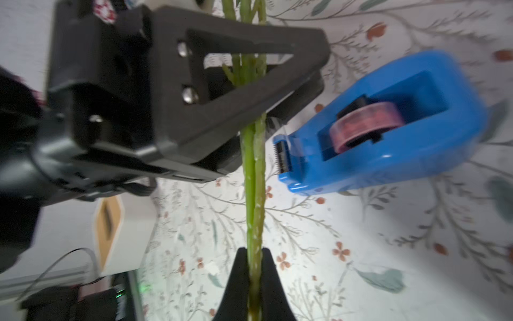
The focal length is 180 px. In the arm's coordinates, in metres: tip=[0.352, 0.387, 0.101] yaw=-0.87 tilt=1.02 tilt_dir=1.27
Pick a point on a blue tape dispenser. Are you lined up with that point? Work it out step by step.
Blue tape dispenser: pixel (403, 126)
Where the gripper would land if it went straight down: (318, 247)
Gap right in the picture ≈ 0.073 m
Gap up in the picture ≈ 0.062 m
Picture right, in the arm's axes = (cos(yaw), sin(yaw)) = (cos(-0.87), sin(-0.87)) = (0.645, -0.764)
Picture up, in the arm's axes = (-sin(yaw), cos(yaw)) = (0.764, 0.645)
Move = gap right × picture right + gap up × picture up = 0.073 × (0.645, -0.764) + 0.062 × (0.764, 0.645) = (0.094, -0.016) m
Goal = tip + move = (0.352, 0.387) + (0.094, -0.016) = (0.446, 0.371) m
Length of the move = √(0.094² + (-0.016)²) = 0.095 m
Lined up (within 0.02 m)? 0.095 ≥ 0.02, so no
